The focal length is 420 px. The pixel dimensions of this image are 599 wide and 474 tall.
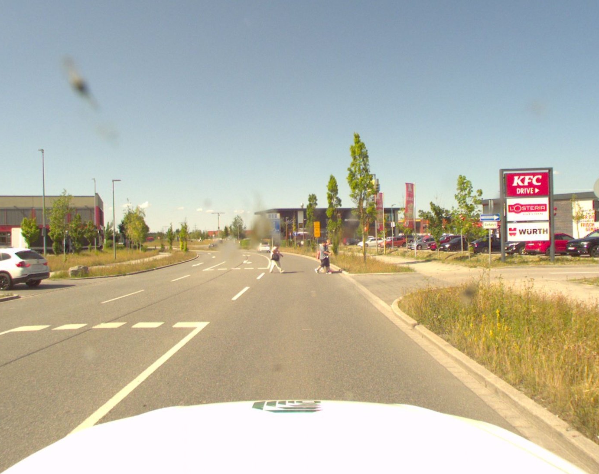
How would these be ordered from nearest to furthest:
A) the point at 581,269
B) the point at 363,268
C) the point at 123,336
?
the point at 123,336 → the point at 581,269 → the point at 363,268

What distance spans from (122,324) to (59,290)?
9.43 m

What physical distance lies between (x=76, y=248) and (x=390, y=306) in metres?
49.1

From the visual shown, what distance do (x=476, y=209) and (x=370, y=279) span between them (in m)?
17.0

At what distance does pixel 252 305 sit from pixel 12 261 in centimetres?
1091

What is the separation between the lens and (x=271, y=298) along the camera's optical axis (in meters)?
11.2

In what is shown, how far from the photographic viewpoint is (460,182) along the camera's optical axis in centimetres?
2918

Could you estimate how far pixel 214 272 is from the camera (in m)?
20.8

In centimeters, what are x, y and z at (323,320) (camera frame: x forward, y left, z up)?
(813, -45, -157)

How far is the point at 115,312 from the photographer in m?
9.11

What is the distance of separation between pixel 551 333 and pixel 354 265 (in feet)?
49.0

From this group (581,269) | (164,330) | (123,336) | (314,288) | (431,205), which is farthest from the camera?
(431,205)

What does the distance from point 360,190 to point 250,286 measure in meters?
10.4

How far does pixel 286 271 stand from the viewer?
69.5 feet

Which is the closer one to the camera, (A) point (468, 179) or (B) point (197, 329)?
(B) point (197, 329)

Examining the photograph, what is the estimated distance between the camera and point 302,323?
781cm

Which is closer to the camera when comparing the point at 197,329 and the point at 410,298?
the point at 197,329

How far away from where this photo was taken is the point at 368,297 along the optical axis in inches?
442

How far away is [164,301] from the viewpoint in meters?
10.7

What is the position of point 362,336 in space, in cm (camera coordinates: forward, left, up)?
(672, -98, -155)

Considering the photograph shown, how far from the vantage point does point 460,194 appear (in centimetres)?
2933

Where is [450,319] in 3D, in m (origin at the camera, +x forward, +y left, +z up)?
(6.81, -2.39, -1.29)
